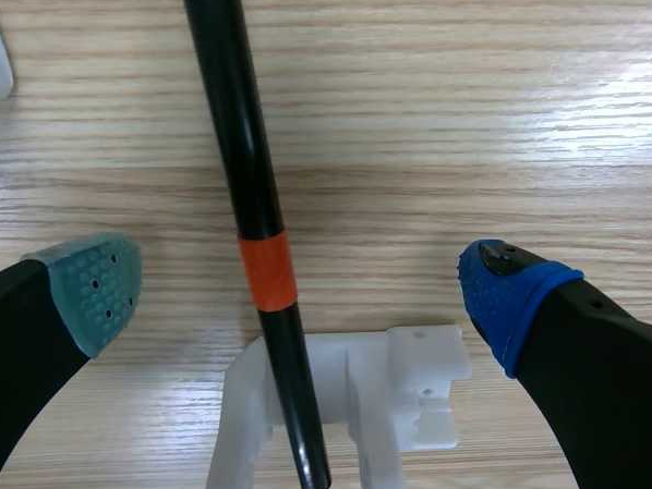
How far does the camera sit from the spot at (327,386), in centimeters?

15.2 cm

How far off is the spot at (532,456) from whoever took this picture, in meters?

0.210 m

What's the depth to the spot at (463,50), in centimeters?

10.9 cm

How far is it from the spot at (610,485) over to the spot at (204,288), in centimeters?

12.3 cm

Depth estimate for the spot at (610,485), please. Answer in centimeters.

7.0 cm

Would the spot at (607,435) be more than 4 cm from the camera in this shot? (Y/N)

Y

